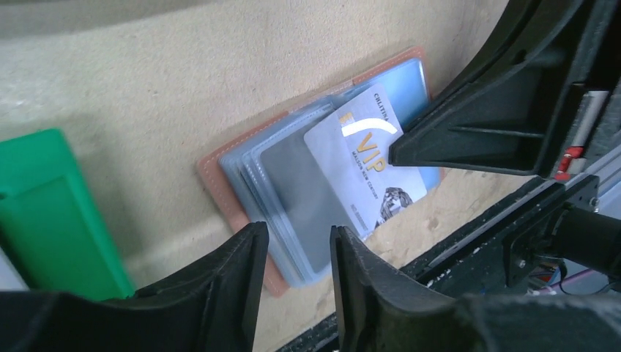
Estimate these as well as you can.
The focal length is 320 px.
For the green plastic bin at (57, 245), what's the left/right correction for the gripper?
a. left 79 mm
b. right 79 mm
a. left 79 mm
